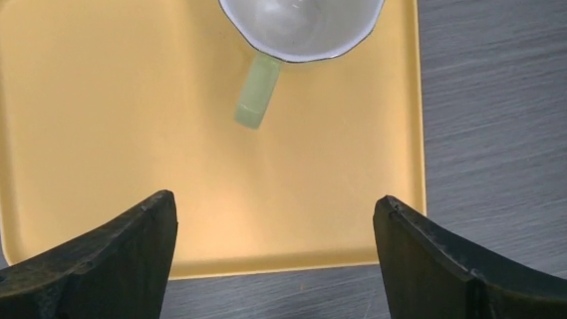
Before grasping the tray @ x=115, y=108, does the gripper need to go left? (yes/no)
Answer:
Yes
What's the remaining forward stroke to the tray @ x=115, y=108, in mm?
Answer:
142 millimeters
